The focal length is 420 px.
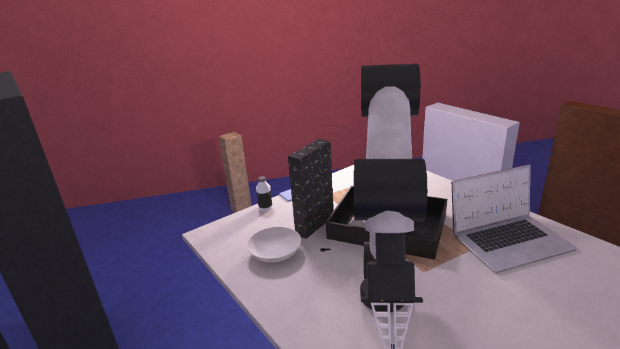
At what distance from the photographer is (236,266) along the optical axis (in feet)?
4.824

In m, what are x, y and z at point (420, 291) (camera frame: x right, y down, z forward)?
(0.345, 0.366, 1.299)

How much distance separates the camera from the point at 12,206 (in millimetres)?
1555

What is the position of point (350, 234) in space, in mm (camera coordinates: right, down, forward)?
(149, 220, 1527)

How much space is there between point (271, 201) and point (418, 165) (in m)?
1.175

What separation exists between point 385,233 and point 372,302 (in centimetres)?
12.4

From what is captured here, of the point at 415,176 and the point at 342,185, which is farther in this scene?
the point at 342,185

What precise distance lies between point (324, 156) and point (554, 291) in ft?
2.826

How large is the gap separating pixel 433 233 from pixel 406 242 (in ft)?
0.580

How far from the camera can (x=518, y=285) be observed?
51.01 inches

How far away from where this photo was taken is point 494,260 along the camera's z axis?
139.1cm

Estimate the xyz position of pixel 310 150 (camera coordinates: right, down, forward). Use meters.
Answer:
(0.001, -0.086, 1.500)

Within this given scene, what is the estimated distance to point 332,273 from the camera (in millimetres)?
1404

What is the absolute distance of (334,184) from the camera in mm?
1970

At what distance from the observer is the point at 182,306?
2586 mm

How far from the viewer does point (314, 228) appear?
5.311 feet

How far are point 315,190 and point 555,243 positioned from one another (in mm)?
864

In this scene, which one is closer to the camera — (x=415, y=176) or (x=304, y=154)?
(x=415, y=176)

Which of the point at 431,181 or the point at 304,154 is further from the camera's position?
the point at 431,181

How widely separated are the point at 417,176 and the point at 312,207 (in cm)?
92.6

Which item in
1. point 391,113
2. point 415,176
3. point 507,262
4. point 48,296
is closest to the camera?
point 415,176

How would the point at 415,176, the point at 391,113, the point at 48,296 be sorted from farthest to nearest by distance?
the point at 48,296 → the point at 391,113 → the point at 415,176

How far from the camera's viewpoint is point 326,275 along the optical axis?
1.394 m
